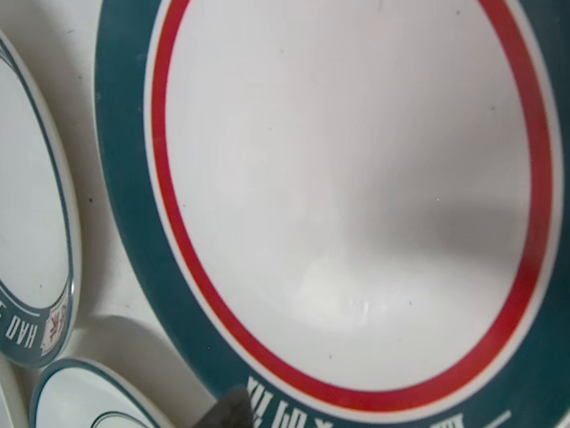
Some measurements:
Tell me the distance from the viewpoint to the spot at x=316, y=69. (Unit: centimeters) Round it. roughly 13 cm
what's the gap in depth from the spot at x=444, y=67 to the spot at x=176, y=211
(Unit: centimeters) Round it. roughly 8 cm
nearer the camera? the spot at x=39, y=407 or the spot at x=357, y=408 the spot at x=357, y=408
